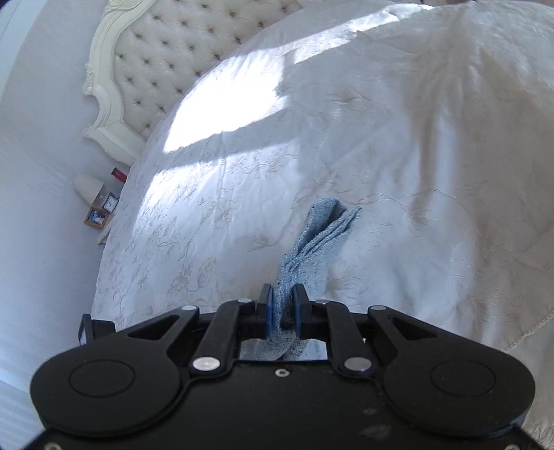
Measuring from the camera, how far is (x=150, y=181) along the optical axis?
1.063 metres

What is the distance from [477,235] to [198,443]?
0.287 m

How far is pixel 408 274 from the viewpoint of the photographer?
0.246 m

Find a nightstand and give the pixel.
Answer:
(105, 230)

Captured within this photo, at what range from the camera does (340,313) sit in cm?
8.8

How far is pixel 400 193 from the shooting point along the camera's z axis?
0.296 m

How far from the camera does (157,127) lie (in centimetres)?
139.9

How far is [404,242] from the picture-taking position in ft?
0.871

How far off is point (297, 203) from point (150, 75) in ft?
4.956

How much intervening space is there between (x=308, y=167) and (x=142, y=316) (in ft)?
1.629

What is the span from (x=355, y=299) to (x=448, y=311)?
105 millimetres

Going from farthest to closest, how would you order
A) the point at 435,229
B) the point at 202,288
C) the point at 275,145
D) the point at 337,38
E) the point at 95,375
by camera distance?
1. the point at 337,38
2. the point at 275,145
3. the point at 202,288
4. the point at 435,229
5. the point at 95,375

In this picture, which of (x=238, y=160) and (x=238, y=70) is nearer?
(x=238, y=160)

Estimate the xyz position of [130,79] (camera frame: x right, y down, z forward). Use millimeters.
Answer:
(-977, -954, 1211)

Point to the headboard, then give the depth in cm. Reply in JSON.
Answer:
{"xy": [166, 58], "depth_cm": 118.2}

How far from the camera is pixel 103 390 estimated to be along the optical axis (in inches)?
1.52

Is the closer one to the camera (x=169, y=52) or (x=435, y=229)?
(x=435, y=229)

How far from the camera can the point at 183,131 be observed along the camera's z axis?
108.7 cm

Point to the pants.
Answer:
(321, 235)

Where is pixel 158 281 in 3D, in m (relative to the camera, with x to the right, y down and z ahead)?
(-0.300, 0.123, 0.550)
